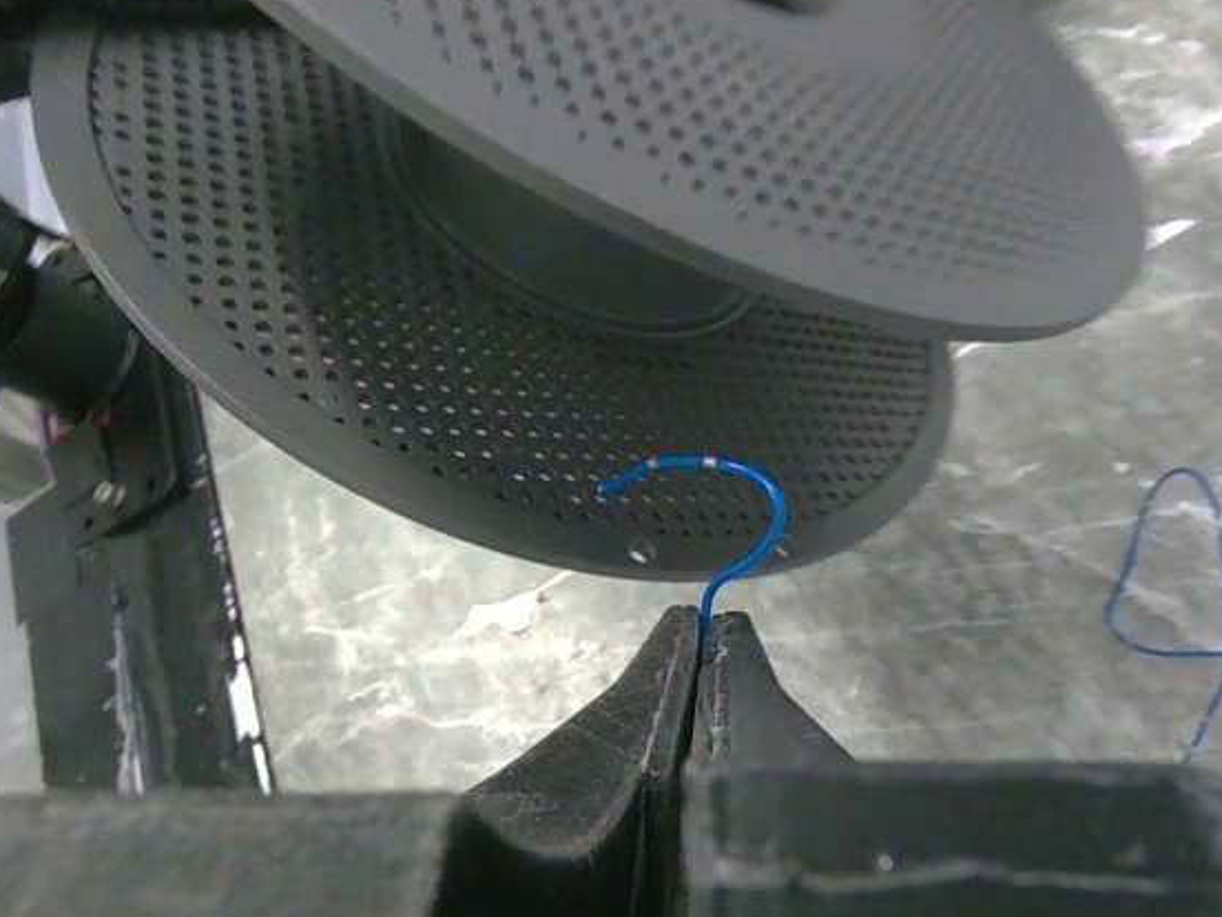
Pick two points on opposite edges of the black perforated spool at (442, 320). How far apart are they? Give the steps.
Real span ≈ 16.0 cm
Edge pixels: (35, 128), (878, 526)
Span in pixels = √((878 - 35)² + (526 - 128)²) = 932 px
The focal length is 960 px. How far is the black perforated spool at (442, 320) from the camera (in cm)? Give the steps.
Depth = focal length · real span / span in pixels = 960 · 16.0 / 932 = 16.5 cm
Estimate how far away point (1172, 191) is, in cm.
35.8
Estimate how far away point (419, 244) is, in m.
0.177
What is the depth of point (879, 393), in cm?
21.5
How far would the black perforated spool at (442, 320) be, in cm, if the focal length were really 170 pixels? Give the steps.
Depth = focal length · real span / span in pixels = 170 · 16.0 / 932 = 2.9 cm
